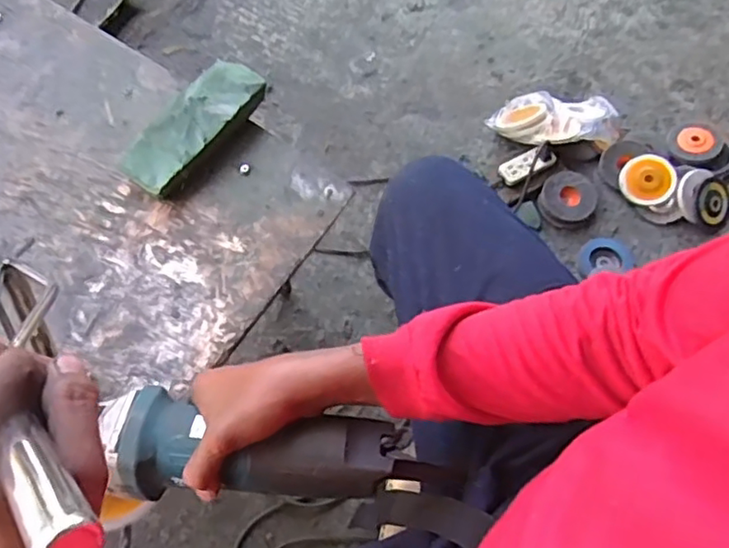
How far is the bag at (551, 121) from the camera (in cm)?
118.0
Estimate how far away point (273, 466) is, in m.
0.41
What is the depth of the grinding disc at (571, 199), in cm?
114.2
